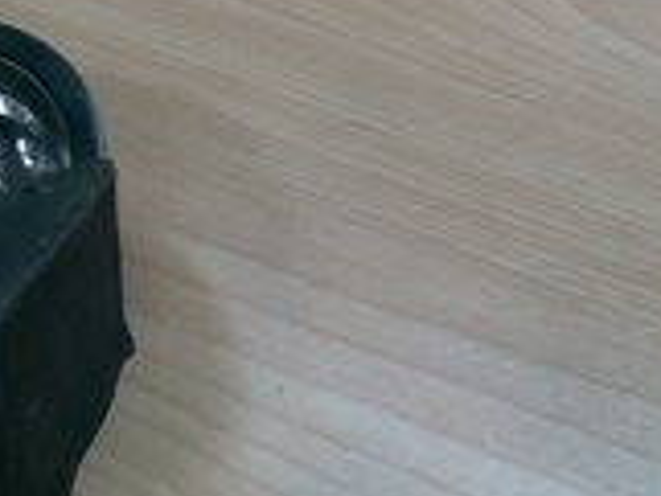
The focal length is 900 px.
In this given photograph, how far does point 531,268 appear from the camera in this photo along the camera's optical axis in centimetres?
19.2

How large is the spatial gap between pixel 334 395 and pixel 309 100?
0.274 feet

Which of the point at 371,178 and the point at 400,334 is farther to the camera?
the point at 371,178

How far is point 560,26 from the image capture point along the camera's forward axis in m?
0.23

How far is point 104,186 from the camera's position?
0.303ft

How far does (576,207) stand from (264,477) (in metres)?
0.09

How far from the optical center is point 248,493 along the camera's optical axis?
0.582ft

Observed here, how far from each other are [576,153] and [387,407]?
0.07 meters

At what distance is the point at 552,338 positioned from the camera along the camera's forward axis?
0.598ft

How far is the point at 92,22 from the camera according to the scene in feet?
0.88

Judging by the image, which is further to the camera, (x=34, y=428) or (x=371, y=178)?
(x=371, y=178)

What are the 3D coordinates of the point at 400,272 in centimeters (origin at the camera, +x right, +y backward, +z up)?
(1.5, -19.8, -0.5)

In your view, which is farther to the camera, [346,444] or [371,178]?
[371,178]

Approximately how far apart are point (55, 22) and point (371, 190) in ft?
0.41

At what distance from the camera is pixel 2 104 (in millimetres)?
205

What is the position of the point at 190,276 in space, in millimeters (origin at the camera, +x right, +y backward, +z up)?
(-32, -208, -6)

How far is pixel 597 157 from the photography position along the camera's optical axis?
8.02 inches

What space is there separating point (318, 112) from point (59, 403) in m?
0.16

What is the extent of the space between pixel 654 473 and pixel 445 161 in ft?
0.27

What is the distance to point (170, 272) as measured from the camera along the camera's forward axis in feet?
0.69

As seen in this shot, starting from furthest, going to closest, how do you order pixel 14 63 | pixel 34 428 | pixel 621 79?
pixel 621 79
pixel 14 63
pixel 34 428

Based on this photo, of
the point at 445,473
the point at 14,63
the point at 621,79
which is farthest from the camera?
the point at 621,79

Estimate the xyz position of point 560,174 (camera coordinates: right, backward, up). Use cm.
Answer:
(5.3, -20.3, 1.7)
